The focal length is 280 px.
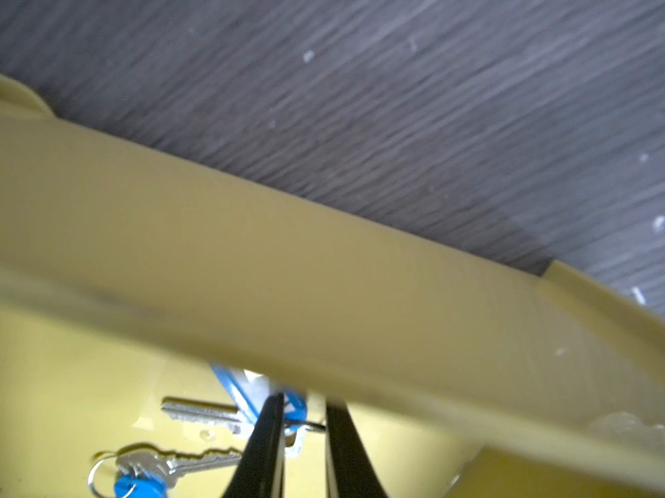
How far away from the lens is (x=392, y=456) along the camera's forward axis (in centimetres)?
10.7

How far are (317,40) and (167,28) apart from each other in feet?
0.113

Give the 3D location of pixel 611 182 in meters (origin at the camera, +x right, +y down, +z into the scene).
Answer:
(0.067, -0.015, 0.073)

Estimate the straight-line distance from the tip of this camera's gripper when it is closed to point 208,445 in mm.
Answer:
50

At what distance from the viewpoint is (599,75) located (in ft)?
0.213

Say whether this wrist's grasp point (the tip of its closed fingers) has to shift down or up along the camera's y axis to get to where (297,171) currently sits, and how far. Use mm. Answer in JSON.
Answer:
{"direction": "up", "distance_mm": 70}

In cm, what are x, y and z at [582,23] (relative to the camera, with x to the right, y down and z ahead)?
(5.1, -4.3, 6.2)

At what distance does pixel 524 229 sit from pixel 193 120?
8.9 cm

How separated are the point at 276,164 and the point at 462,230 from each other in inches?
2.05

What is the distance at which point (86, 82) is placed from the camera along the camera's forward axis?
0.065m

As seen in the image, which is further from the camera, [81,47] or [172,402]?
[172,402]

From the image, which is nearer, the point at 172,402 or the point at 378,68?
the point at 378,68

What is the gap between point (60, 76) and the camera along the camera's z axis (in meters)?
0.064

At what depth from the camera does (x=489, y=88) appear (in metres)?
0.066

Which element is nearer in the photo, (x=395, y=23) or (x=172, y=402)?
(x=395, y=23)

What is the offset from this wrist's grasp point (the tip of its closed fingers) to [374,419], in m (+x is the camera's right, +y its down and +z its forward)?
(0.021, 0.006, 0.006)

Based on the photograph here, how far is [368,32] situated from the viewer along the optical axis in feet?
0.204

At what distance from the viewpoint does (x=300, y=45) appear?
0.063 m

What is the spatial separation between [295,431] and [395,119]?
0.102m

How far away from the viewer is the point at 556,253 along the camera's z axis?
0.260 feet

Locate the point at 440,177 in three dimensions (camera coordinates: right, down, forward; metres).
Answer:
(0.027, -0.017, 0.073)

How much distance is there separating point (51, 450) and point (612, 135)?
0.696ft

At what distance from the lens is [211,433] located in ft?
0.342

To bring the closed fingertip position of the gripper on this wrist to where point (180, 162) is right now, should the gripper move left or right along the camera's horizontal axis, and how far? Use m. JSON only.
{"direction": "left", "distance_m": 0.033}

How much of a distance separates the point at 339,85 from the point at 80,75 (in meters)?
0.063
